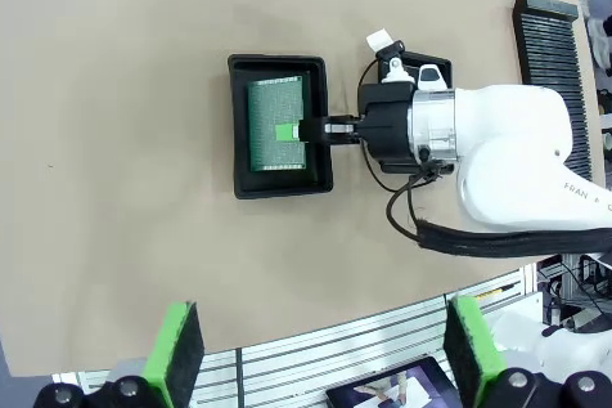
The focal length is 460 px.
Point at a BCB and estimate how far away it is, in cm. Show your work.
Location: (269, 121)
Endpoints: (275, 79), (277, 169)
Span in pixels = sqrt((277 - 275)**2 + (169 - 79)**2) = 90 px
Physical span ~ 12.4 cm
Depth = focal length * physical span / span in pixels = 460 * 12.4 / 90 = 63.4 cm
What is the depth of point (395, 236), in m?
0.715
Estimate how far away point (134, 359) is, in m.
0.549
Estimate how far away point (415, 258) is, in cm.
73.0
